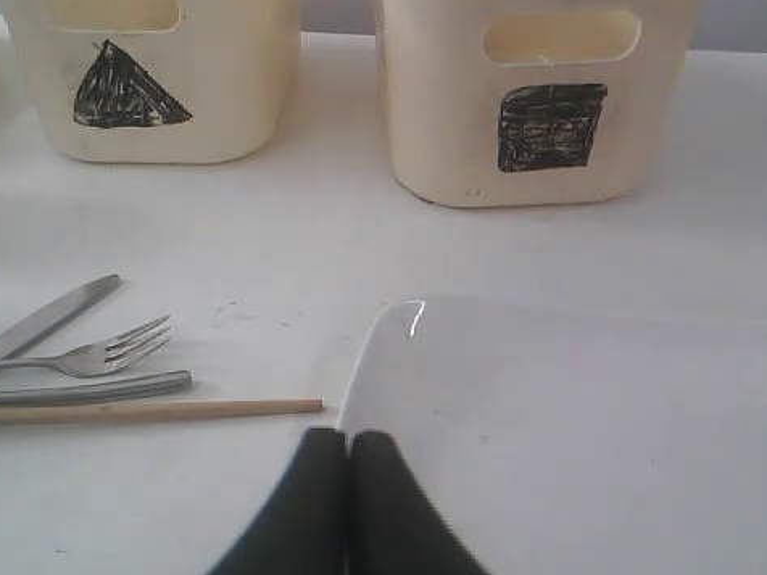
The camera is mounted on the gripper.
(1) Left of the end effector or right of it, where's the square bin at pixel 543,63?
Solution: right
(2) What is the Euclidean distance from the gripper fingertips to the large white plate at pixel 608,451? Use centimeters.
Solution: 24.4 cm
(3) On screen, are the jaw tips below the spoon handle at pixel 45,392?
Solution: yes
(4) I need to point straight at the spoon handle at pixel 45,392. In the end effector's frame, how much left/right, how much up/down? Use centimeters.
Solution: 13.8 cm left, 11.0 cm down
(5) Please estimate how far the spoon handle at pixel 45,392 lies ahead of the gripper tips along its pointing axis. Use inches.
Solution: 9.1 in
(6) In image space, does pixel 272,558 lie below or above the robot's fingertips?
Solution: below
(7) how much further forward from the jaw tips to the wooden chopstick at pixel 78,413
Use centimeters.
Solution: 21.7 cm
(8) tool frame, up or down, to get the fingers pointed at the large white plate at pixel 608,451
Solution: down
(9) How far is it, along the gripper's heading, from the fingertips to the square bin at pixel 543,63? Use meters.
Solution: 0.323 m
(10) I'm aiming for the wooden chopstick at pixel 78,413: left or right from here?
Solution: left
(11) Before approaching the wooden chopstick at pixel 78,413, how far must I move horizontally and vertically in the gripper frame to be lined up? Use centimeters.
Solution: 11.9 cm left, 11.3 cm down
